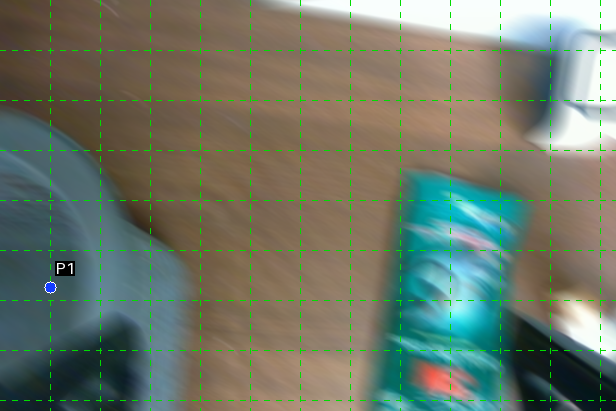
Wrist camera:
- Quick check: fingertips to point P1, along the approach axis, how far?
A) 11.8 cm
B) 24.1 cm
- B
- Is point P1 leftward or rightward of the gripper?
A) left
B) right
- A
